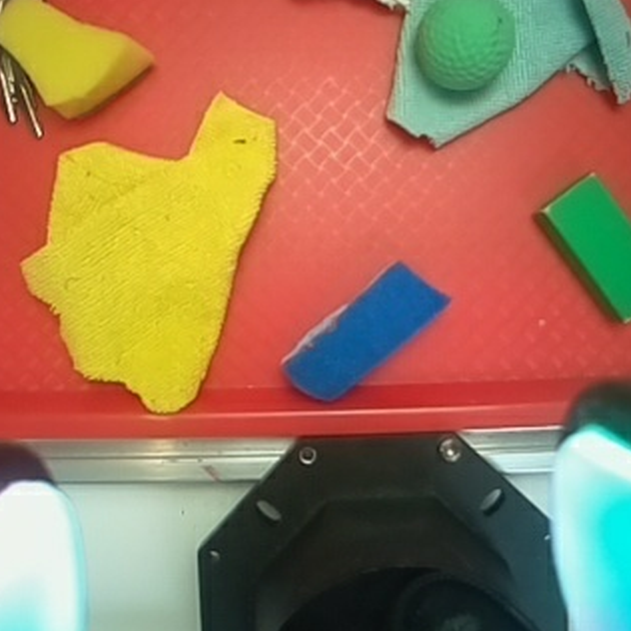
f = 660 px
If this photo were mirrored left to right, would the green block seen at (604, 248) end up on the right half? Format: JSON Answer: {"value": "no"}
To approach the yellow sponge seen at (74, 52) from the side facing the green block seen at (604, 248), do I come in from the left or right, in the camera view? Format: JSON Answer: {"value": "right"}
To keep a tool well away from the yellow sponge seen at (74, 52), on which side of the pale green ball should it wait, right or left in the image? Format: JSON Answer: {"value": "right"}
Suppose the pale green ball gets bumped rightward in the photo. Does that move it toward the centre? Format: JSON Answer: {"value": "no"}
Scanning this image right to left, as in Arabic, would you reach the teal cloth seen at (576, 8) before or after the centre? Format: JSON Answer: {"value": "before"}
